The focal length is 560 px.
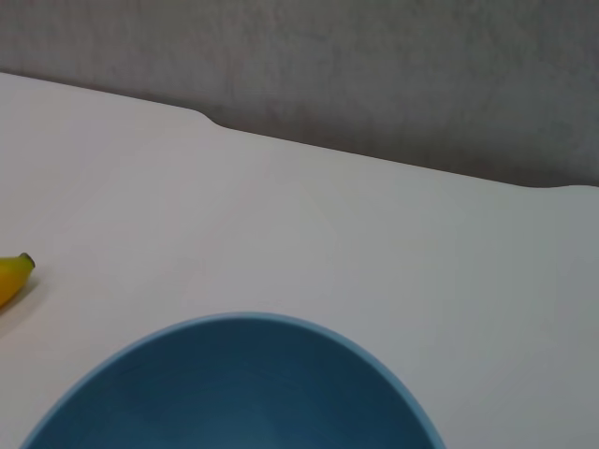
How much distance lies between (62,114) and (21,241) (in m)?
0.22

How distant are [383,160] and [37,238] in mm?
303

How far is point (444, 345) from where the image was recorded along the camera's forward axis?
353 mm

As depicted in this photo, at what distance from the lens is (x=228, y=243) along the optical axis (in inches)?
17.09

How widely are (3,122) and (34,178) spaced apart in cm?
13.4

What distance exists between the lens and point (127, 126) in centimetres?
58.9

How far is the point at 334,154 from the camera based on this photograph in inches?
21.36

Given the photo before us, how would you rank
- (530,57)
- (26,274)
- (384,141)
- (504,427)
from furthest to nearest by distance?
(384,141)
(530,57)
(26,274)
(504,427)

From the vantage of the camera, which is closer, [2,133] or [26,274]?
[26,274]

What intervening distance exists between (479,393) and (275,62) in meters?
0.37

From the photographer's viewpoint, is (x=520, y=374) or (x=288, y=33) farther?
(x=288, y=33)

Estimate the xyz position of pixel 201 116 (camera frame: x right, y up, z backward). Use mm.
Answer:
(-111, 117, -608)

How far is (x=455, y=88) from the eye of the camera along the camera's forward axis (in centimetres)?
50.3

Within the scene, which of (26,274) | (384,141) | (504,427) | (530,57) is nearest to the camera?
(504,427)

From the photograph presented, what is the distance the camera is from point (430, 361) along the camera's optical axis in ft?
1.12

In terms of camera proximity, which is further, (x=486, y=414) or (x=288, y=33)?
(x=288, y=33)

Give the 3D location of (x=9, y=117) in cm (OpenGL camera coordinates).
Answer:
(-31.4, 11.5, -60.7)

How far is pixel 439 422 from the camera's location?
0.31 meters

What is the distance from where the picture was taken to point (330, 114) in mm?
564

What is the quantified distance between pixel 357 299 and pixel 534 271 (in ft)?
0.43

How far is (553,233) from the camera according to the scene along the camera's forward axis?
1.450 ft

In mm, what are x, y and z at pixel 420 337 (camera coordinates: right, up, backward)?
(72, -70, -358)

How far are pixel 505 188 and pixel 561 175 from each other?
61 mm
